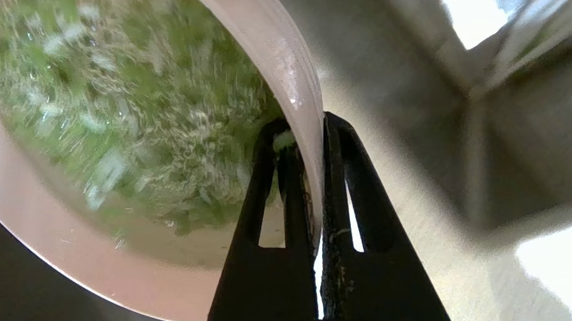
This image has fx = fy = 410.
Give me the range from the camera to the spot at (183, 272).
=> ~7.0 in
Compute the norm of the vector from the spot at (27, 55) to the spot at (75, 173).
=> ~2.1 in
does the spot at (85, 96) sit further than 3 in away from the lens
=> Yes
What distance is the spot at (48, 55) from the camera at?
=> ~6.1 in
